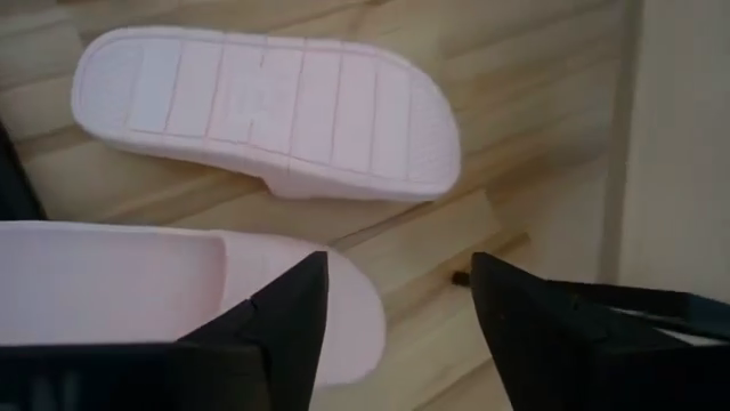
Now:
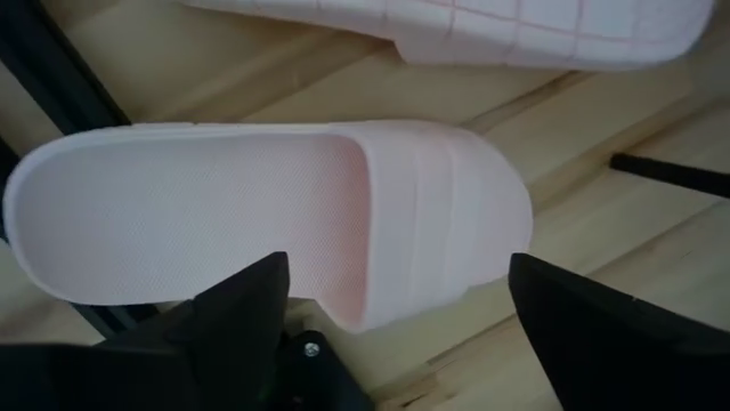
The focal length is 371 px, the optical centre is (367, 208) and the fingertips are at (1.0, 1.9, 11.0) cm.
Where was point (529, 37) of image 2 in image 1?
[341, 175]
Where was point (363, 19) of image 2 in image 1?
[232, 161]
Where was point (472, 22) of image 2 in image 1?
[303, 165]
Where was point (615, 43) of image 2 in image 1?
[396, 181]
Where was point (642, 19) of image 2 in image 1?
[410, 165]
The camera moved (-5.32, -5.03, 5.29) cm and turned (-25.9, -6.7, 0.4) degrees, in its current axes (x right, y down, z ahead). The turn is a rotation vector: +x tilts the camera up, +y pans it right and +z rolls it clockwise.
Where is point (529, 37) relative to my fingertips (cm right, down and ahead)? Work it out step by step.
Same point in image 1: (341, 175)
Lens distortion: small
Without the rotation = (341, 175) rotated by (25.9, 6.7, -0.4) degrees = (384, -15)
Parallax in x = 384 - 529 = -145 px
Pixels from centre = 384 - 367 = 17 px
Depth = (focal length * move right - pixels from centre * move ahead) / parallax = (371 * (-5.32) - 17 * 5.29) / (-145) = (-1973.72 - 89.93) / (-145) = -2063.65 / (-145) = 14.2 cm
Right of the camera: about 6.3 cm
Down from the camera: about -6.7 cm
From the fingertips = (right, down, depth) - fingertips = (6.3, -6.7, 14.2) - (1.0, 1.9, 11.0) = (5.3, -8.6, 3.2) cm
Would the fingertips close on that exact spot? no
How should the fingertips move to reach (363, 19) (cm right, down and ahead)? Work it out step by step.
Same point in image 1: (232, 161)
Lens distortion: small
Without the rotation = (232, 161) rotated by (25.9, 6.7, -0.4) degrees = (260, -27)
Parallax in x = 260 - 363 = -103 px
Pixels from centre = 260 - 367 = -107 px
Depth = (focal length * move right - pixels from centre * move ahead) / parallax = (371 * (-5.32) - (-107) * 5.29) / (-103) = (-1973.72 - (-566.03)) / (-103) = -1407.69 / (-103) = 13.7 cm
Right of the camera = (x - centre x) * depth / focal length = (363 - 367) * 13.7 / 371 = -0.1 cm
Down from the camera = (y - centre y) * depth / focal length = (19 - 208) * 13.7 / 371 = -7.0 cm
From the fingertips = (right, down, depth) - fingertips = (-0.1, -7.0, 13.7) - (1.0, 1.9, 11.0) = (-1.1, -8.9, 2.7) cm
Would the fingertips close on that exact spot? no
